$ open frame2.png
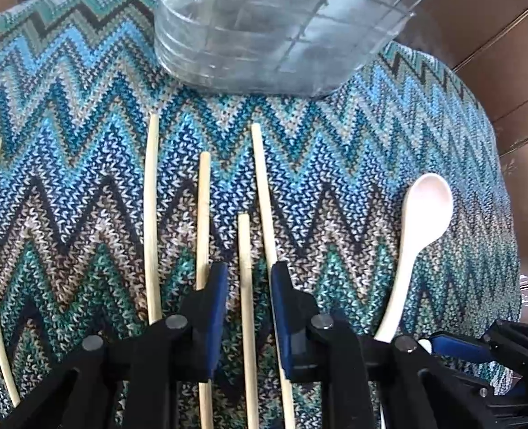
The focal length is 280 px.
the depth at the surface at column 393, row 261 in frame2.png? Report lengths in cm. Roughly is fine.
About 17 cm.

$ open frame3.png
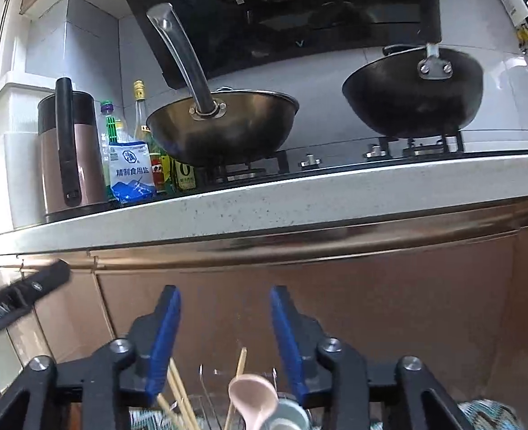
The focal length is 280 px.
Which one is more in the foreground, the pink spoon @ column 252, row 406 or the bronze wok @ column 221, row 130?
The pink spoon.

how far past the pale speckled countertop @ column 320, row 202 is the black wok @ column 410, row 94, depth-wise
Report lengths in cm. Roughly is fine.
About 13 cm.

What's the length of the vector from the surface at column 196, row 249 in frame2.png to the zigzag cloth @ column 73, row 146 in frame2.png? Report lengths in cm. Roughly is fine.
About 9 cm.

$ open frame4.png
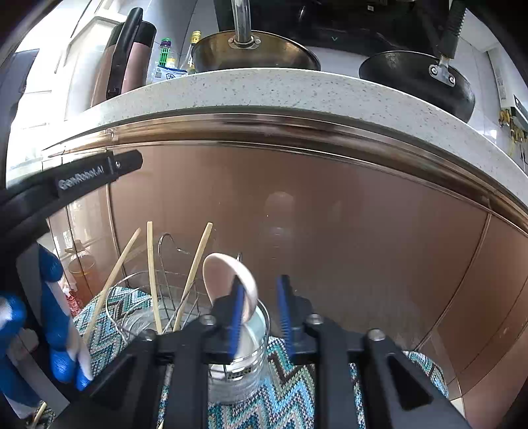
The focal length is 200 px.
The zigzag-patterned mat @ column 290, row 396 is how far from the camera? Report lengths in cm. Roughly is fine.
About 18 cm.

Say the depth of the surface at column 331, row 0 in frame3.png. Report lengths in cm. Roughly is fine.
About 60 cm.

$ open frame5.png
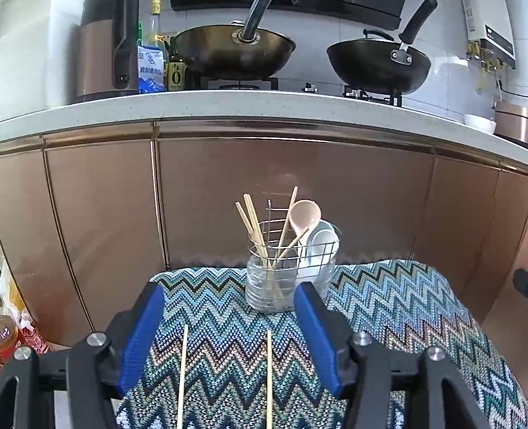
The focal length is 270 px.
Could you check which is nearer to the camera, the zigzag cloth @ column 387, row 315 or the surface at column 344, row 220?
The zigzag cloth @ column 387, row 315.

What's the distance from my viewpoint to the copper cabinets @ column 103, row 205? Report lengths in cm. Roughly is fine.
About 46 cm.

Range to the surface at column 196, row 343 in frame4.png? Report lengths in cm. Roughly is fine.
About 7 cm.

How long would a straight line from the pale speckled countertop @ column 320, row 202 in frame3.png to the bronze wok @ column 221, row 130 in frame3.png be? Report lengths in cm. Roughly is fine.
About 29 cm.

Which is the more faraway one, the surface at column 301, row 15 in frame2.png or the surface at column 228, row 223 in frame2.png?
The surface at column 228, row 223 in frame2.png.

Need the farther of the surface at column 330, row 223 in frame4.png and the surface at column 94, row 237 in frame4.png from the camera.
The surface at column 94, row 237 in frame4.png.

